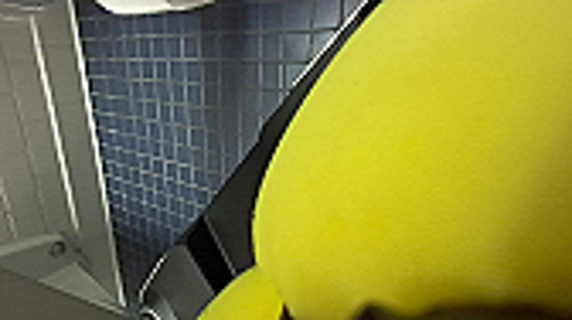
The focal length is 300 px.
what is distance of point (x=93, y=246) to the camera
In centimeters, please. Round it. Leave out the unit. 103
How much distance separates the camera from point (x=90, y=90)? In centimeters, please. Round it. Leave out the unit. 91
How far is point (x=171, y=73) from where the picture was taken? In centimeters, please. Round it. Leave out the unit. 71
Depth estimate for point (x=175, y=229), please. In centimeters, please. Round it. Leave out the unit. 87
Tell me how far into the scene point (x=93, y=62) sits, measured from the camera. In centimeters, please. Round it. Leave out the unit. 87
